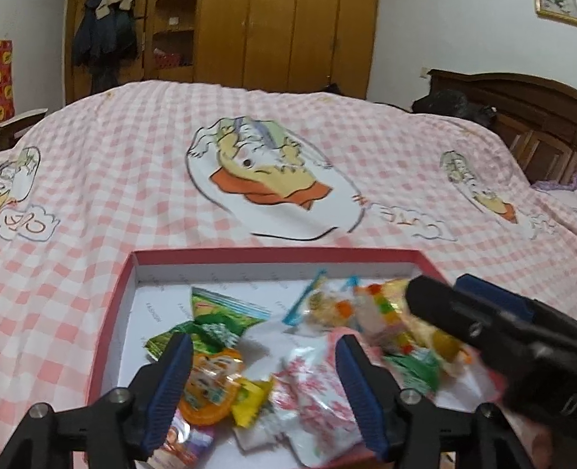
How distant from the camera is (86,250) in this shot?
240mm

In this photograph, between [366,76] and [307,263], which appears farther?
[366,76]

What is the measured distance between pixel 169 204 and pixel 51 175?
0.256 meters

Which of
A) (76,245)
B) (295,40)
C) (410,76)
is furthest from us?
(295,40)

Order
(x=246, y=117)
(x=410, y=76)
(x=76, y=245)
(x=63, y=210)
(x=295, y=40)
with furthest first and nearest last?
(x=295, y=40) > (x=410, y=76) > (x=246, y=117) > (x=63, y=210) > (x=76, y=245)

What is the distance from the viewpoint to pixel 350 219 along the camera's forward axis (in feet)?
1.216

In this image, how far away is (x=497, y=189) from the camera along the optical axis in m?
0.705

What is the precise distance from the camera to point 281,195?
360mm

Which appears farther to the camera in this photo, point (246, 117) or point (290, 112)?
point (290, 112)

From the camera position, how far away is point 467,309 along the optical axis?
0.303ft

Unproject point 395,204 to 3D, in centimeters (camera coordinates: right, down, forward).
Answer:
(16.9, -4.9, 43.8)

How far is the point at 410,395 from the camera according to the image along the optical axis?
0.071 meters

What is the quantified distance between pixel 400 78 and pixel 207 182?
7.733 ft

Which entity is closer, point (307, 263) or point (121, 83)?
point (307, 263)

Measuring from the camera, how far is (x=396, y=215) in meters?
0.408

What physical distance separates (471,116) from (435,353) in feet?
4.059

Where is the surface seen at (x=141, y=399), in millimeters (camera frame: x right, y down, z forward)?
(-42, 47, 66)

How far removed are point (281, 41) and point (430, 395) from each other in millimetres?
2656

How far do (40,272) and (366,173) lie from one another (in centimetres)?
52.5

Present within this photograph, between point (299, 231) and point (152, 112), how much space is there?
15.37 inches

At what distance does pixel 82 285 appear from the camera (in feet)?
0.672

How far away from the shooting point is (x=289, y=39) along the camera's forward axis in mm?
2122

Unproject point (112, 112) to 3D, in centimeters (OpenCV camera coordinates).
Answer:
(-34.3, -25.8, 47.0)
